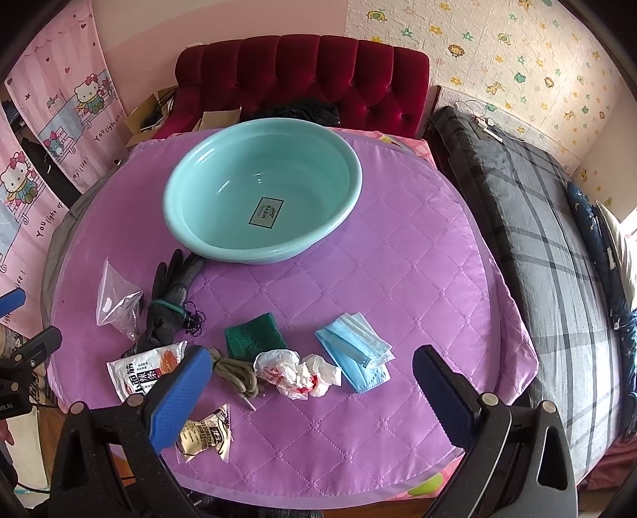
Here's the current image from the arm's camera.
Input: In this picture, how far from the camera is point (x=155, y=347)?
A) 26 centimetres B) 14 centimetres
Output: A)
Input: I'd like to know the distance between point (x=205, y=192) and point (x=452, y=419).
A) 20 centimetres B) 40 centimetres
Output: B)
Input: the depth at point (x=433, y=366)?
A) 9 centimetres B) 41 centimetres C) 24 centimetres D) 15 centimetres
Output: A)
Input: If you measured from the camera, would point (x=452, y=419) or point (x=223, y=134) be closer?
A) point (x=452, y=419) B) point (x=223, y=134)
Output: A)
